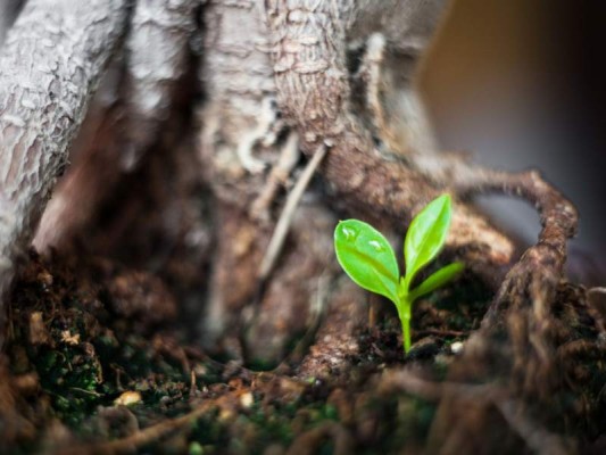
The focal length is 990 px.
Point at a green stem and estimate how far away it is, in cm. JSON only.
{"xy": [405, 323], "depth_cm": 19.8}
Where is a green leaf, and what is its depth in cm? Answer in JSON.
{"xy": [426, 236], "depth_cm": 19.7}
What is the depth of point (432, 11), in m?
0.24
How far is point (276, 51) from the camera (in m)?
0.21
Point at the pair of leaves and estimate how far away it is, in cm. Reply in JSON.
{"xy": [382, 257], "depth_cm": 19.6}
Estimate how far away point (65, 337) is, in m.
0.20
